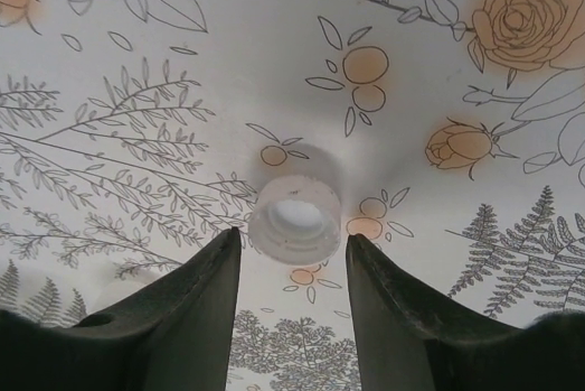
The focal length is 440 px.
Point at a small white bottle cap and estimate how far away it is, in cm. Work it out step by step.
Pixel: (293, 224)
Edges: (249, 220), (339, 220)
Size in the image = 339 - 249 = 90 px
Actual size ≈ 3.0 cm
Depth = focal length × actual size / size in the image = 440 × 3.0 / 90 = 14.7 cm
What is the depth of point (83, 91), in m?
0.140
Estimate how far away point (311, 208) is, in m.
0.149
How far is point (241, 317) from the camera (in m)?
0.201
